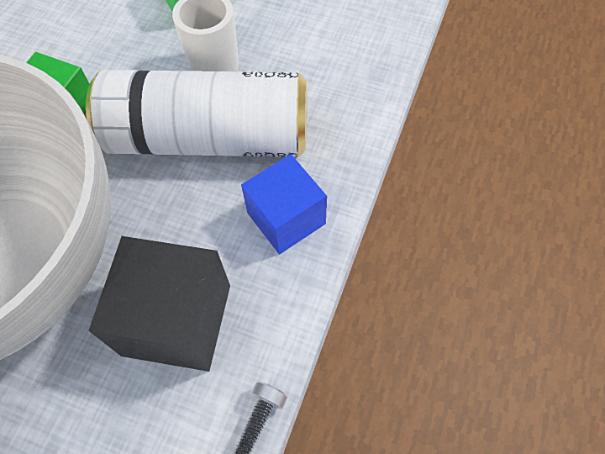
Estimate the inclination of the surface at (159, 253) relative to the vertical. Approx. 90 degrees
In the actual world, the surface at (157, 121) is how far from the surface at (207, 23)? Approx. 10 centimetres
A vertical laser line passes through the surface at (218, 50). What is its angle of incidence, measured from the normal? Approx. 87 degrees
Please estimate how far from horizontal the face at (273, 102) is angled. Approx. 21 degrees
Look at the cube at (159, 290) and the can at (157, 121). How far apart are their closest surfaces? Approx. 7 centimetres
